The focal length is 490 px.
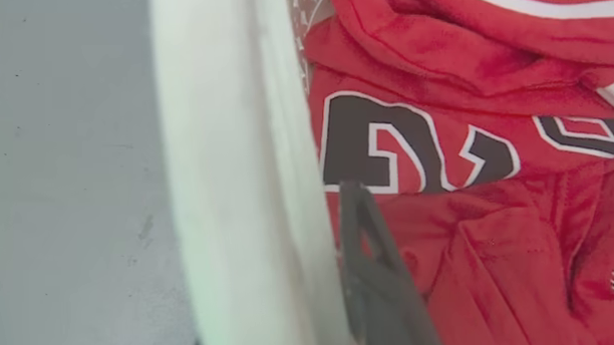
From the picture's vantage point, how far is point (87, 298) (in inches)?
9.13

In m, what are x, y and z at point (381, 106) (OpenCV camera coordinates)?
(0.032, -0.028, 0.211)

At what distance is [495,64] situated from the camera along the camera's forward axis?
20.5cm

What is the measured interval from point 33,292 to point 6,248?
0.081ft

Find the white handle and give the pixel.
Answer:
(205,72)

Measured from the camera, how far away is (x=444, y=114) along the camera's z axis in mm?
210

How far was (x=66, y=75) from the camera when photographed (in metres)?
0.241

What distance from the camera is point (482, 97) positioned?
20.8 cm

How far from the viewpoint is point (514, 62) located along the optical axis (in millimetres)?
206

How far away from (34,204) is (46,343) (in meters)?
0.065

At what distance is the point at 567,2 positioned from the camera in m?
0.197

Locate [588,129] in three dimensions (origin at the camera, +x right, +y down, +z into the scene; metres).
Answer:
(0.120, -0.018, 0.204)

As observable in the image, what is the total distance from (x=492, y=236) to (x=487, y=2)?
0.316 ft

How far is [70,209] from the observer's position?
237mm

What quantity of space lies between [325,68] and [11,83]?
152mm
